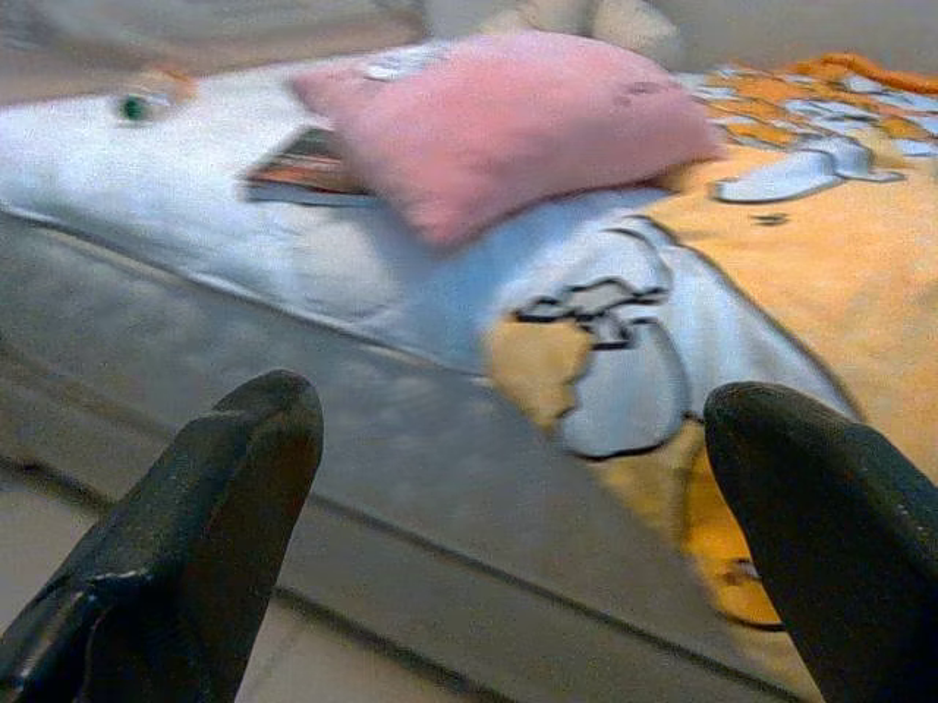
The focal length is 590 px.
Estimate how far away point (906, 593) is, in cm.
6.1
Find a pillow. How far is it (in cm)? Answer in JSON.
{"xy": [504, 125], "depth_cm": 47.6}
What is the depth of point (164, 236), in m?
0.630
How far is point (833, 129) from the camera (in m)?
0.893
